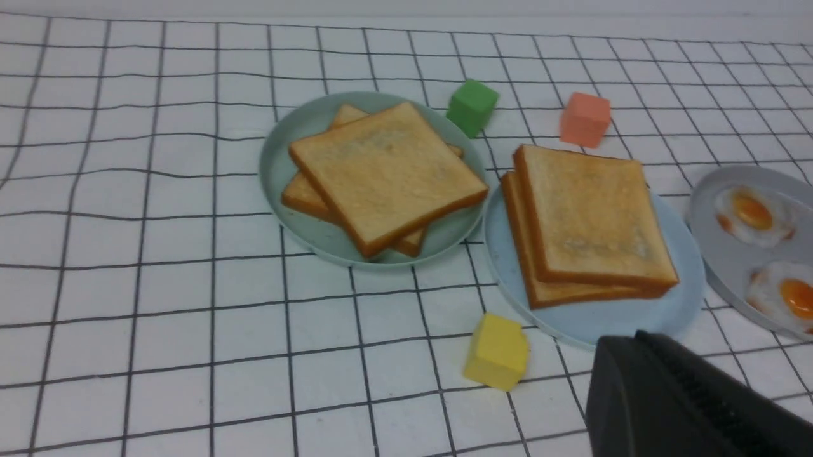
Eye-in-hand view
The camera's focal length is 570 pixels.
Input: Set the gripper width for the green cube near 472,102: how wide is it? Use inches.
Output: About 1.6 inches across.
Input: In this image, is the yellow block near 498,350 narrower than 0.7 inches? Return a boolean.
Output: false
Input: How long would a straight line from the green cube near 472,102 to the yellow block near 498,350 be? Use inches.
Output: They're about 9.3 inches apart.
